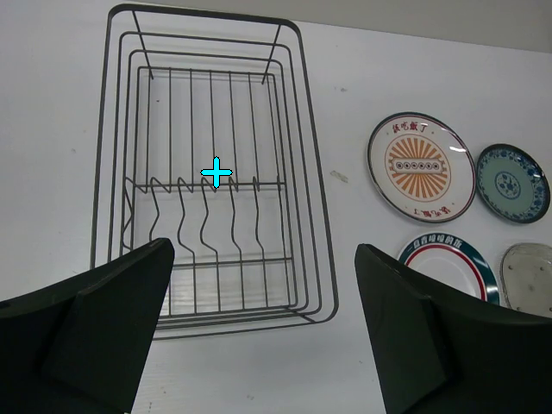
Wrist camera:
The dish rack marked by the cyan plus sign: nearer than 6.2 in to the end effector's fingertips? No.
